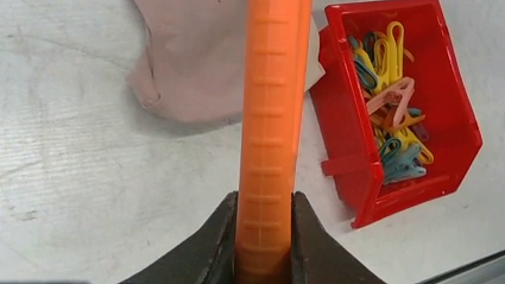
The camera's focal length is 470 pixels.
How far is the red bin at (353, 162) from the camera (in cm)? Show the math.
Actual span ~ 18.3 cm
Edge pixels: (355, 4), (418, 204)
Span in pixels = sqrt((418 - 355)**2 + (204 - 4)**2) = 210 px
Distance = focal length * actual span / span in pixels = 470 * 18.3 / 210 = 41.0 cm
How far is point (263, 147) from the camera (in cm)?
9.5
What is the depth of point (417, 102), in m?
0.448
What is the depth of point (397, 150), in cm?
42.4
